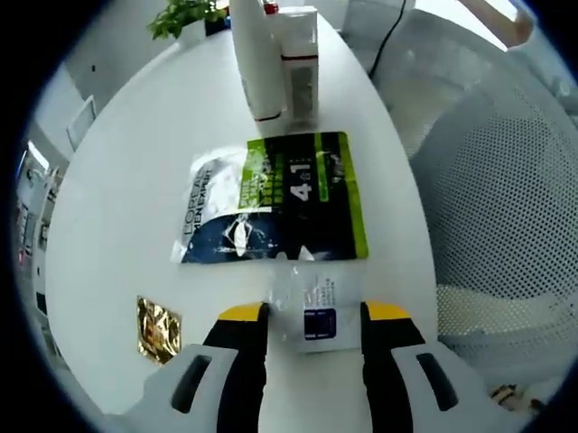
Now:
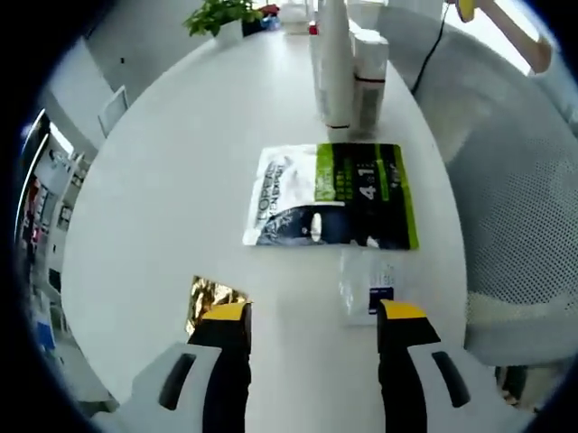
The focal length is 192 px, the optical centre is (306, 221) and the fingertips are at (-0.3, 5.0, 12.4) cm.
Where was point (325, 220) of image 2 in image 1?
[250, 230]
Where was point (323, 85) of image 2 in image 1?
[242, 73]
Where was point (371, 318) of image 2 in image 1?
[310, 345]
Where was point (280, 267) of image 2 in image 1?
[209, 286]
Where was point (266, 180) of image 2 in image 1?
[194, 189]
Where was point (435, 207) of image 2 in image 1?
[392, 202]
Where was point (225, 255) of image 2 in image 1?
[159, 275]
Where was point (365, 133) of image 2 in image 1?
[303, 123]
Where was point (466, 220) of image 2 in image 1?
[434, 214]
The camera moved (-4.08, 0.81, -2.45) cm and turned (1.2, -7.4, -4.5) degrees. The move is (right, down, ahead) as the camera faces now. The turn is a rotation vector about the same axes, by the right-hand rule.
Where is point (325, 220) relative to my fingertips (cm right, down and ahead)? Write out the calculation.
Same point in image 1: (250, 230)
Lens distortion: small
With the camera's turn undone = (250, 230) rotated by (-1.2, 7.4, 4.5) degrees = (275, 230)
Disparity in x = 275 − 325 = -50 px
Pixels from centre = 275 − 306 = -31 px
Depth = (focal length × move right − pixels from centre × move ahead) / disparity = (192 × (-4.08) − (-31) × (-2.45)) / (-50) = (-783.36 − 75.95) / (-50) = -859.31 / (-50) = 17.2 cm
Right of the camera = (x − centre x) × depth / focal length = (325 − 306) × 17.2 / 192 = 1.7 cm
Down from the camera = (y − centre y) × depth / focal length = (220 − 221) × 17.2 / 192 = -0.1 cm
Offset = (right, down, depth) − fingertips = (1.7, -0.1, 17.2) − (-0.3, 5.0, 12.4) = (2.0, -5.1, 4.8) cm
Is that point where the fingertips would close? no
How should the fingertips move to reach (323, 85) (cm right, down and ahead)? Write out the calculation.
Same point in image 1: (242, 73)
Lens distortion: too large to triangulate
Estimated depth ≈ 13.1 cm
Right of the camera ≈ 1.4 cm
Down from the camera ≈ -11.5 cm
Offset = (right, down, depth) − fingertips = (1.4, -11.5, 13.1) − (-0.3, 5.0, 12.4) = (1.7, -16.5, 0.7) cm
Is that point where the fingertips would close? no
